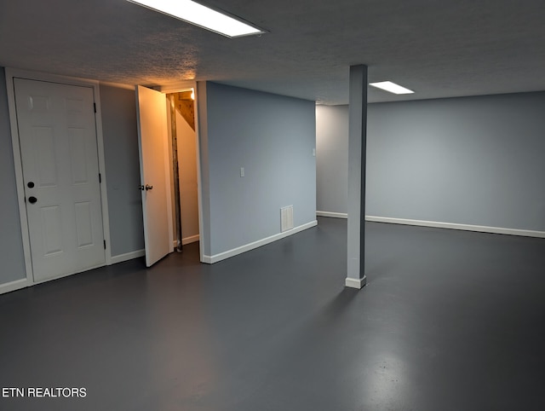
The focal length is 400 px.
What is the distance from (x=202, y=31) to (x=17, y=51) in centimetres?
168

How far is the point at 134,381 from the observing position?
254 centimetres

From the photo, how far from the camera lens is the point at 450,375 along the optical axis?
8.45 ft

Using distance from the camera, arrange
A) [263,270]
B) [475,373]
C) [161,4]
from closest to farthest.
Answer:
[161,4] → [475,373] → [263,270]

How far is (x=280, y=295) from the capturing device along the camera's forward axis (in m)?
4.00

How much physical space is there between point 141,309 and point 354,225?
2.24 m

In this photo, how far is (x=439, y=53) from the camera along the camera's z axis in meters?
3.36

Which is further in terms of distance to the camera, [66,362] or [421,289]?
[421,289]

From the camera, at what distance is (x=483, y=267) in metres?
4.84

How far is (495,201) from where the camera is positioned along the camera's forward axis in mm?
6594

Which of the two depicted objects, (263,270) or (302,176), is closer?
(263,270)

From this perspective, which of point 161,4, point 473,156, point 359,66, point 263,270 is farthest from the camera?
point 473,156

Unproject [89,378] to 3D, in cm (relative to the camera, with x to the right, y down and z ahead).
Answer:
(-119, 112, 258)

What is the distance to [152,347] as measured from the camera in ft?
9.76

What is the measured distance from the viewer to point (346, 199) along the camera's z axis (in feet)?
26.6

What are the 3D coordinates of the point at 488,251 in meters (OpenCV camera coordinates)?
(3.00, 0.64, 5.50)

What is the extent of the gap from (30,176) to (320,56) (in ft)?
10.6

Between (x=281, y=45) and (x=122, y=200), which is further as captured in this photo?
(x=122, y=200)

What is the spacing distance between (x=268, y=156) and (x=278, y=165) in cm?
33

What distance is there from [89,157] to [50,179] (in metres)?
0.55

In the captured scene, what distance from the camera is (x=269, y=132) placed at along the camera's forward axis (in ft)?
19.8

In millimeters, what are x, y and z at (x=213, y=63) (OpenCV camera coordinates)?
(-551, -1320, 3691)

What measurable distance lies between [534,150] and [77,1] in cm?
662
